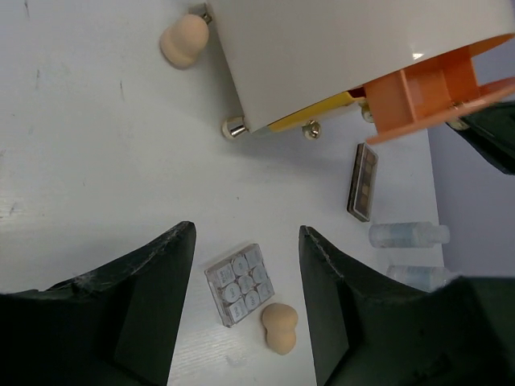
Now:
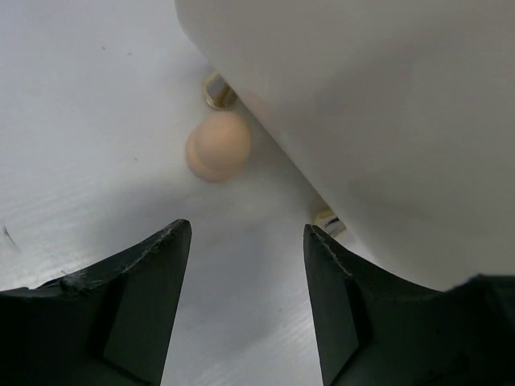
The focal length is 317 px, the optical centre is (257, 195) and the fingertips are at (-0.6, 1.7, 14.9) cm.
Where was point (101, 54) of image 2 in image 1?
out of view
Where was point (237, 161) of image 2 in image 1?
[197, 49]
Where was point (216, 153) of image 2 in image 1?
[183, 41]
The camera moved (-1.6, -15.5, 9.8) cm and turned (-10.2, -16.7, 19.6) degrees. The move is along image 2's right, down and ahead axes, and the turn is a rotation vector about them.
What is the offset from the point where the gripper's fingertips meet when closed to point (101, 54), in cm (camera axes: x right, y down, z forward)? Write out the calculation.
Same point in image 1: out of view, so can't triangulate
Depth: about 20.3 cm
Right of the camera: about -10.1 cm
Down from the camera: about -9.2 cm
Offset = (right, down, depth) - fingertips = (-10.1, -9.2, 20.3) - (-0.6, 1.7, 14.9) = (-9.5, -10.9, 5.4) cm
Would closing now pinch that exact spot? no
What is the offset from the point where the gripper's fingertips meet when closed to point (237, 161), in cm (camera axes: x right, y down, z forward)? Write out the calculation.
Same point in image 1: (197, 49)
Lens distortion: small
Without the rotation = (197, 49) rotated by (10.2, 16.7, -19.6) degrees = (229, -3)
Parallax in y = -3 - 161 = -164 px
Pixels from centre = -3 - 195 = -198 px
Depth = (focal length * move down - pixels from centre * move ahead) / parallax = (317 * (-15.5) - (-198) * 9.8) / (-164) = (-4913.5 - (-1940.4)) / (-164) = -2973.1 / (-164) = 18.1 cm
Right of the camera = (x - centre x) * depth / focal length = (237 - 257) * 18.1 / 317 = -1.1 cm
Down from the camera = (y - centre y) * depth / focal length = (161 - 195) * 18.1 / 317 = -1.9 cm
Offset = (right, down, depth) - fingertips = (-1.1, -1.9, 18.1) - (-0.6, 1.7, 14.9) = (-0.5, -3.6, 3.2) cm
Would closing now pinch that exact spot? no
